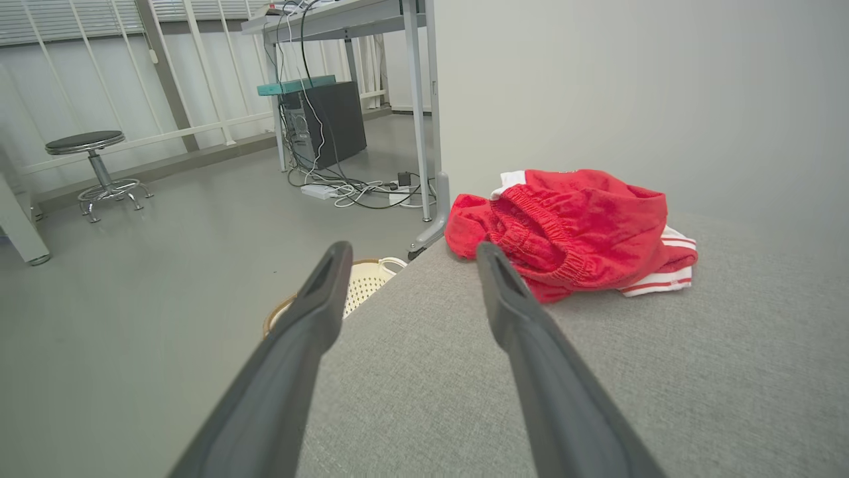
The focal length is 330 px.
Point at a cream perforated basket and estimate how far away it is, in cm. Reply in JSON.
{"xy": [369, 271], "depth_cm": 80.1}
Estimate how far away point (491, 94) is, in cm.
82.3
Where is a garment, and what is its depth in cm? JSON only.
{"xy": [573, 223], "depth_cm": 28.8}
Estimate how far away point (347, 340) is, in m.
0.283
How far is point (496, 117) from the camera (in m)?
0.840
